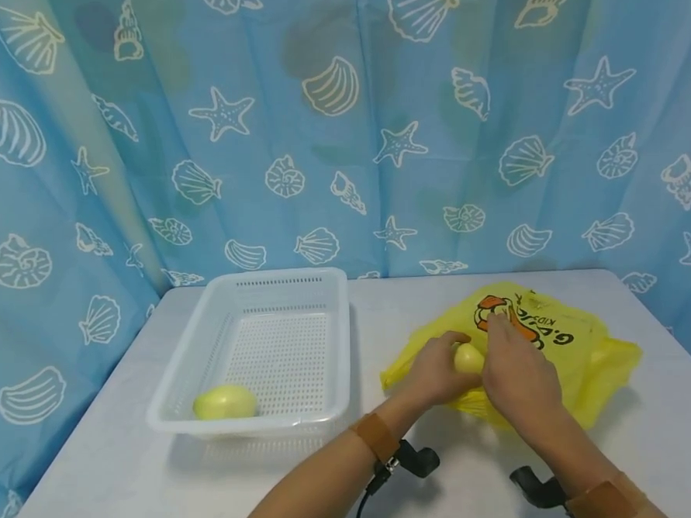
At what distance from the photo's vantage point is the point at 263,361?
2.247 ft

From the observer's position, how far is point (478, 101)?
23.93 inches

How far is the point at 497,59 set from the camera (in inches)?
22.92

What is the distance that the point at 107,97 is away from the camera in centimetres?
65.0

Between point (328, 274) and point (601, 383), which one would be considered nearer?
point (601, 383)

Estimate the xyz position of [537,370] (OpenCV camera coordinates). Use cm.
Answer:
(21.2, 13.6, 42.0)

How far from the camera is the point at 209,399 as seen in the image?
0.555 metres

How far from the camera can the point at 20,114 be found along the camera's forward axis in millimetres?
552

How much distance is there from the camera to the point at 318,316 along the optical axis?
771 millimetres

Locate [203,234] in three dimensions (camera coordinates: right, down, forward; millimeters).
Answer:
(-298, -57, 814)

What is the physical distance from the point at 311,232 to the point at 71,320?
44.2 cm

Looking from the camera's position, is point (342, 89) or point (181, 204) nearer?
point (342, 89)

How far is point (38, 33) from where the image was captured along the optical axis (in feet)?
1.920

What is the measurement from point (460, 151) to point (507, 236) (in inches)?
9.18

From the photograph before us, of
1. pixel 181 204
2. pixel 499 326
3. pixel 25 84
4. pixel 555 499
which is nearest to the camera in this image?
pixel 555 499

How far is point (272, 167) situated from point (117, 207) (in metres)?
0.337

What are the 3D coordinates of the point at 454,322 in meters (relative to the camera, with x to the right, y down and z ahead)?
(0.173, 0.112, 0.604)

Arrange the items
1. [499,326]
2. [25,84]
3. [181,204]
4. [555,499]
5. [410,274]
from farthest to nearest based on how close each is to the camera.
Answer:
[410,274]
[181,204]
[25,84]
[499,326]
[555,499]

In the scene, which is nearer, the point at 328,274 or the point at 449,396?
the point at 449,396

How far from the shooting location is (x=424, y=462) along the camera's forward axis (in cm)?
44.9

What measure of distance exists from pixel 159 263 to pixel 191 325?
0.291 meters

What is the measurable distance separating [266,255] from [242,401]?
1.183 ft

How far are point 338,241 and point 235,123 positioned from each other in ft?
1.049
